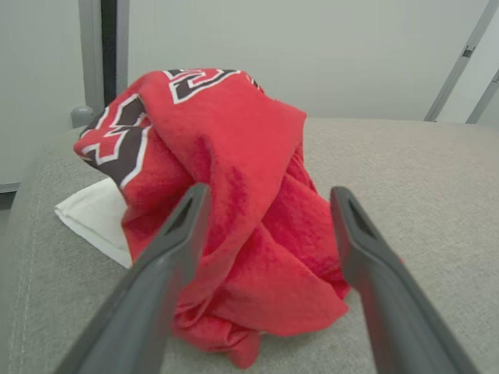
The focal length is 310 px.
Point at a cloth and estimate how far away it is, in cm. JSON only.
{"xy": [195, 128], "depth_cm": 13.1}
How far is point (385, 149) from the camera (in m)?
0.403
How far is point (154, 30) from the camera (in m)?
0.549
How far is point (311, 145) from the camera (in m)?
0.372
